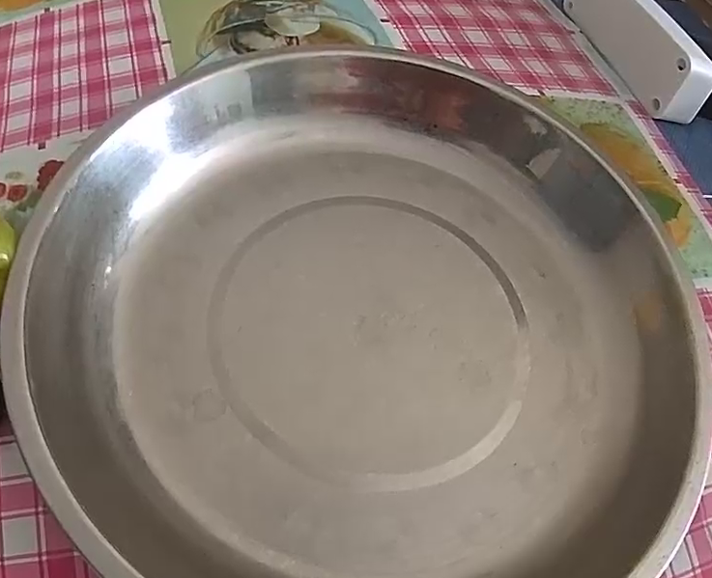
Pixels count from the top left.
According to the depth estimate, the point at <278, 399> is 18.8 centimetres from the camera.
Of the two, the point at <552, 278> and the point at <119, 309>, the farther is the point at <552, 278>.
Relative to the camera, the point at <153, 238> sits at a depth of 21.2 centimetres.
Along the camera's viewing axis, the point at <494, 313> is 21.8 centimetres out.
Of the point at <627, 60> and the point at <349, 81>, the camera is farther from the point at <627, 60>.
